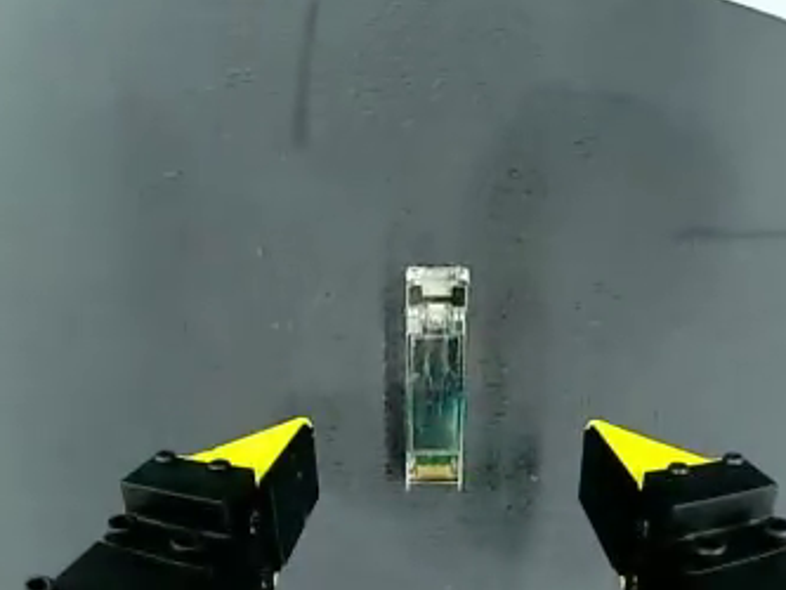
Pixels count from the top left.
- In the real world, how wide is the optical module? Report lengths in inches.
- 0.6 inches
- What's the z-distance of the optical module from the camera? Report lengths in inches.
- 4.6 inches
